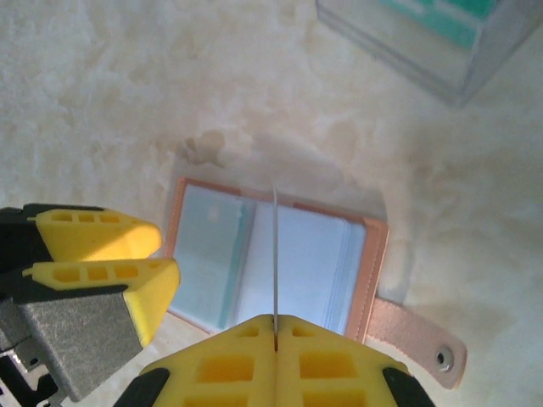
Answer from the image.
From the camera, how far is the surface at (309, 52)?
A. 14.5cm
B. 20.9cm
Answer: B
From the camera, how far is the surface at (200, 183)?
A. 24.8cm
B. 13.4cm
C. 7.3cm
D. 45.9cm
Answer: A
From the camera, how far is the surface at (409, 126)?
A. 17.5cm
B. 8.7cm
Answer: A
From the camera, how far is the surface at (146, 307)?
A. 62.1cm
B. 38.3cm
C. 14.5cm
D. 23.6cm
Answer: C
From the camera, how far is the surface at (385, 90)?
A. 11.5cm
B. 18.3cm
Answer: B
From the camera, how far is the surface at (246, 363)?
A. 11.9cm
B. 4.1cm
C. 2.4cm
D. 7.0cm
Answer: D
